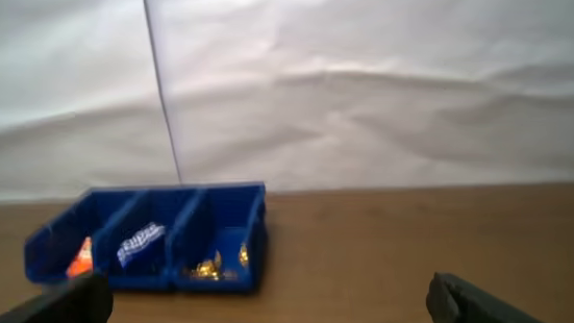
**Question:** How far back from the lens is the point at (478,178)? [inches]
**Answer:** 24.1 in

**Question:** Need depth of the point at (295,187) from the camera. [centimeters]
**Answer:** 64.2 cm

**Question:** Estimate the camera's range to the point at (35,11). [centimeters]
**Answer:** 56.7 cm

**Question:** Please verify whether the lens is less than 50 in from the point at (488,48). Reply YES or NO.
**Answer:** YES

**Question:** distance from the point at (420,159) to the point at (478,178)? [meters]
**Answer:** 0.110 m

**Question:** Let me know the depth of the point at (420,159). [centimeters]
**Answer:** 60.6 cm

